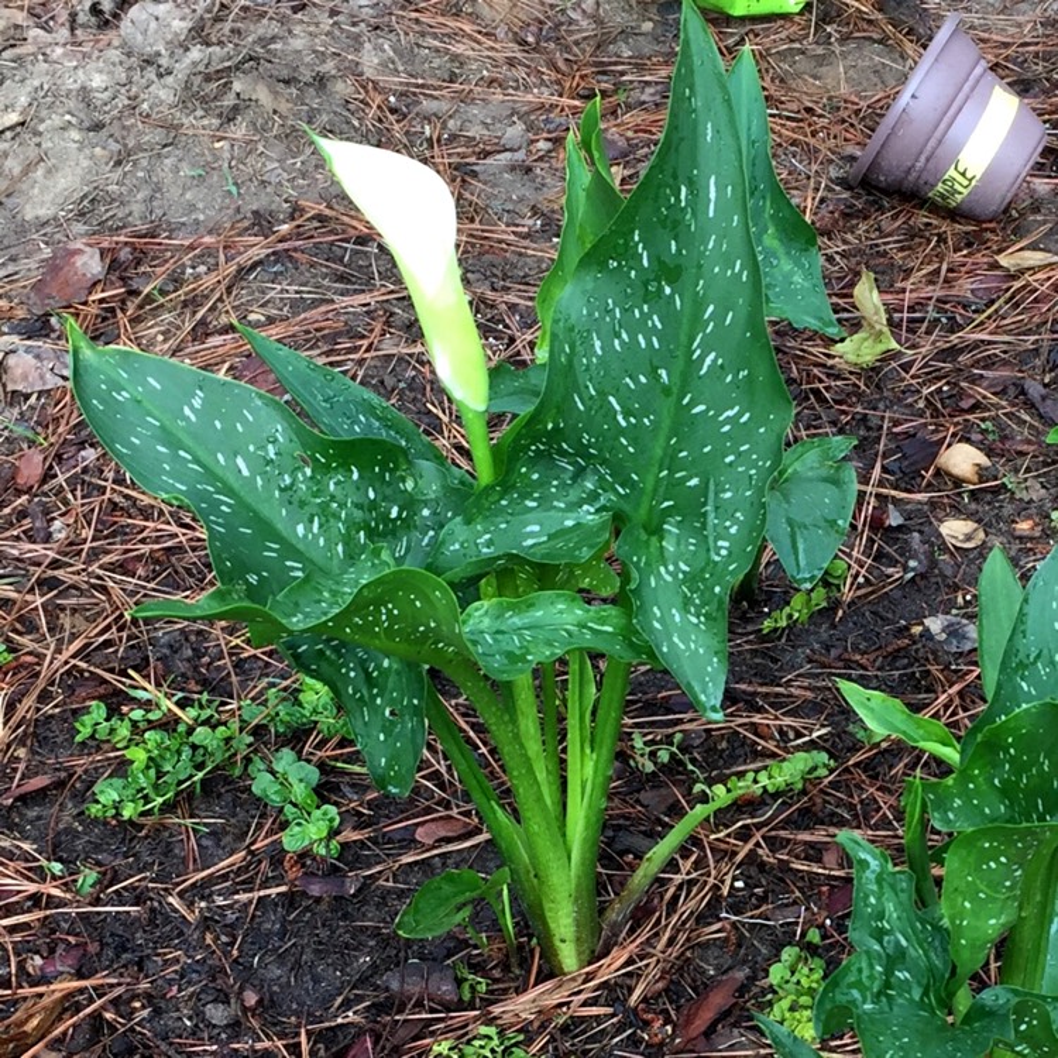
For the log: distance between the small green leaf cluster seen at [160, 752] and the spotted leaf seen at [256, 471]? Use cm. about 30 cm
I'm curious how wide the brown plastic pot seen at [954, 133] is. Use cm. about 14 cm
Set the gripper width for the small green leaf cluster seen at [160, 752]: how wide is it? Use cm. about 9 cm
